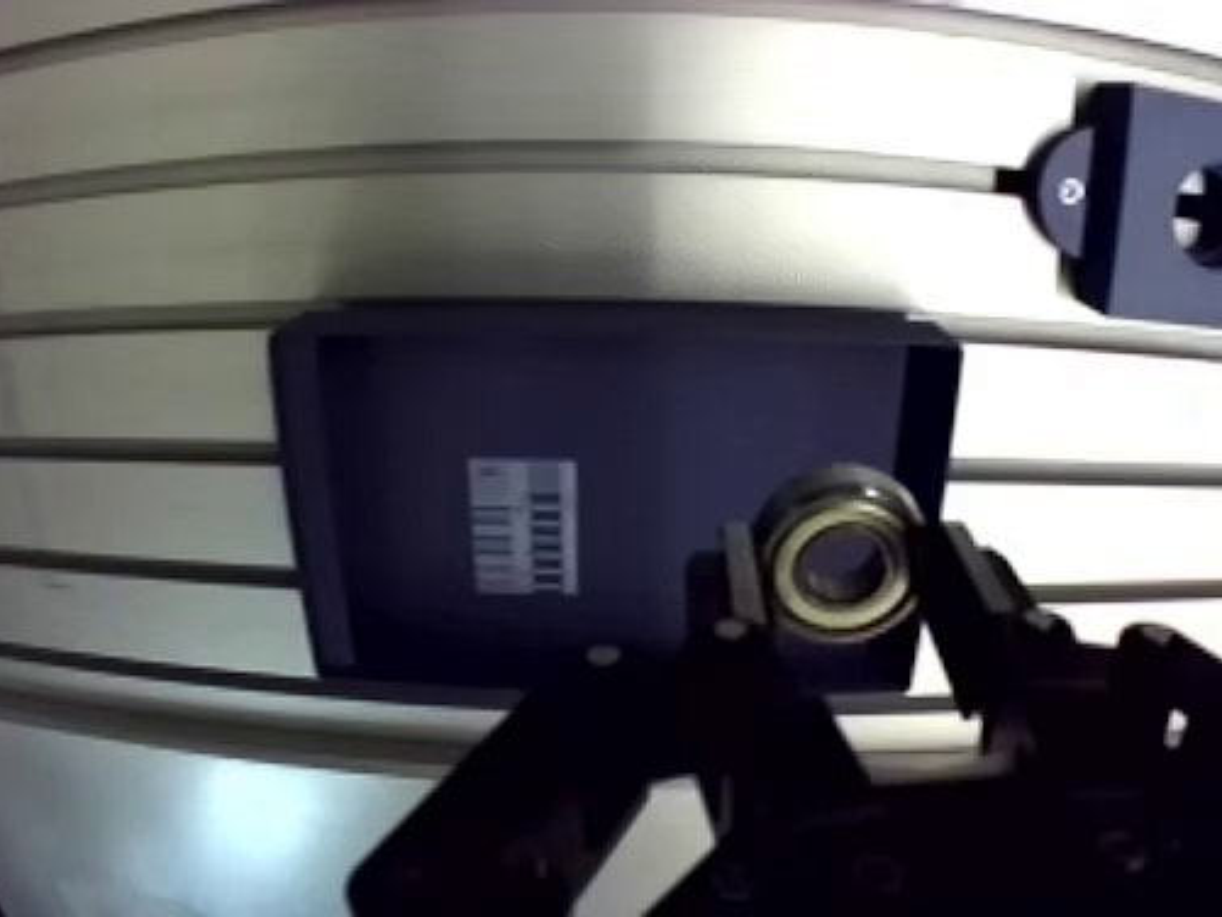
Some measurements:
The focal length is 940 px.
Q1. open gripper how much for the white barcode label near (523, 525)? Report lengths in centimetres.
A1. About 3.6 centimetres

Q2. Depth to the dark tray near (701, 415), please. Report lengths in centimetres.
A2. About 30.0 centimetres

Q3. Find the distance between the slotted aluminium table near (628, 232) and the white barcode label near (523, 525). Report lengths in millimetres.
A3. About 104 millimetres

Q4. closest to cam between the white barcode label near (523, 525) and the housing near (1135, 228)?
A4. The housing

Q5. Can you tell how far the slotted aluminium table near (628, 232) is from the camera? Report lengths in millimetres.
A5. About 284 millimetres

